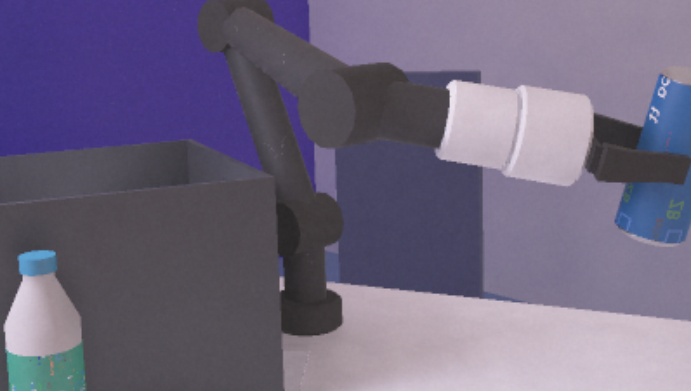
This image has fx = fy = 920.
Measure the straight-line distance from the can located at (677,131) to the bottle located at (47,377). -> ~20.4 inches
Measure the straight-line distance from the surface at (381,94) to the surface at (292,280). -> ~15.5 inches
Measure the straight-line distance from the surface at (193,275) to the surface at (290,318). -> ~10.7 inches
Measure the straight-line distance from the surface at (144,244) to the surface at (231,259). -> ~3.2 inches
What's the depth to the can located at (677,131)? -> About 29.1 inches.
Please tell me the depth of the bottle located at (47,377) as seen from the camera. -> The bottle located at (47,377) sits about 28.0 inches away.
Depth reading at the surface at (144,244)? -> Estimated at 31.0 inches.
